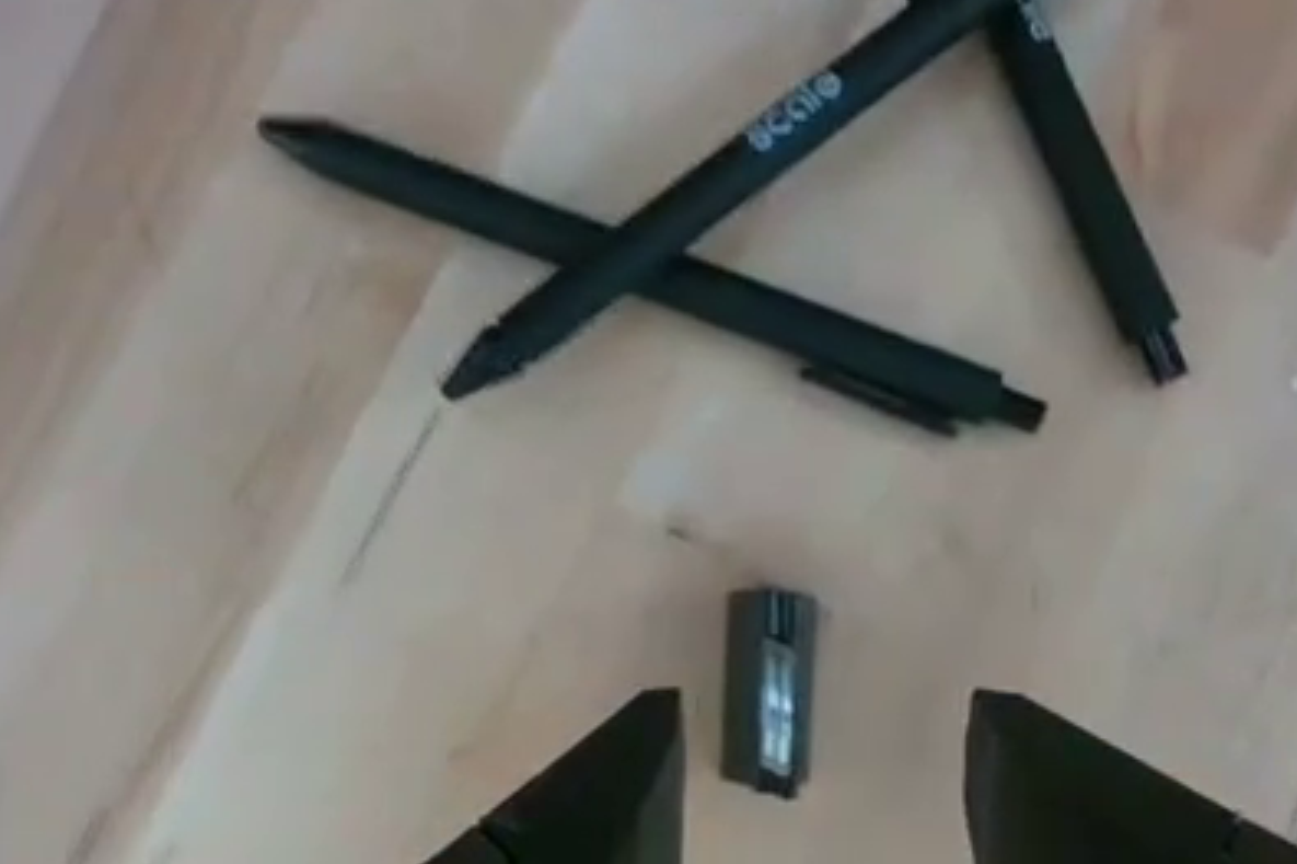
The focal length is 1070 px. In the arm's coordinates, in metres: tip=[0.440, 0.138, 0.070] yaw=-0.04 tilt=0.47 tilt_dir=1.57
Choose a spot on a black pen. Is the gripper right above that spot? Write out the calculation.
Black pen: at (861, 64)
Where the gripper would land: (815, 717)
Error right in the picture ≈ 0.008 m
Error up in the picture ≈ 0.106 m
Picture right, in the arm's axes = (cos(yaw), sin(yaw)) = (cos(-0.04), sin(-0.04)) = (0.999, -0.040)
Picture up, in the arm's axes = (-sin(yaw), cos(yaw)) = (0.040, 0.999)
Move = error right × picture right + error up × picture up = 0.008 × (0.999, -0.040) + 0.106 × (0.040, 0.999) = (0.012, 0.106) m
Target = tip + move = (0.440, 0.138) + (0.012, 0.106) = (0.452, 0.244) m
Distance to move = √(0.012² + 0.106²) = 0.107 m
Lined up (within 0.02 m)? 0.107 ≥ 0.02, so no
